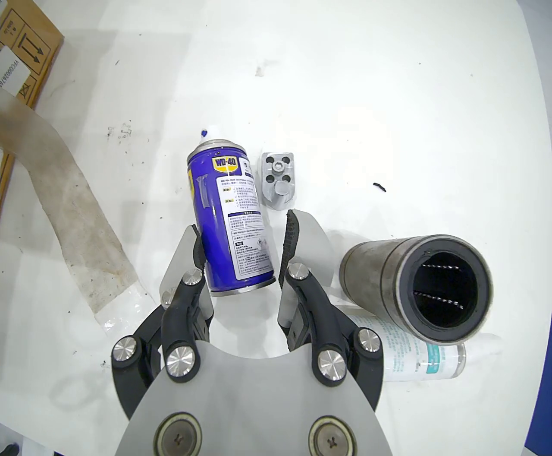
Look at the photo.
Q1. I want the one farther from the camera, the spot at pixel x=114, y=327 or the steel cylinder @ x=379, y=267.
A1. The spot at pixel x=114, y=327.

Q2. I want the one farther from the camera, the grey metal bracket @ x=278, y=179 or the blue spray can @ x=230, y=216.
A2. The grey metal bracket.

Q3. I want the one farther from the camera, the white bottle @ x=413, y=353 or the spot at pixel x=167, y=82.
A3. The spot at pixel x=167, y=82.

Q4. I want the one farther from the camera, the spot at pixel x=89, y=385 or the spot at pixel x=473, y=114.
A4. The spot at pixel x=473, y=114.

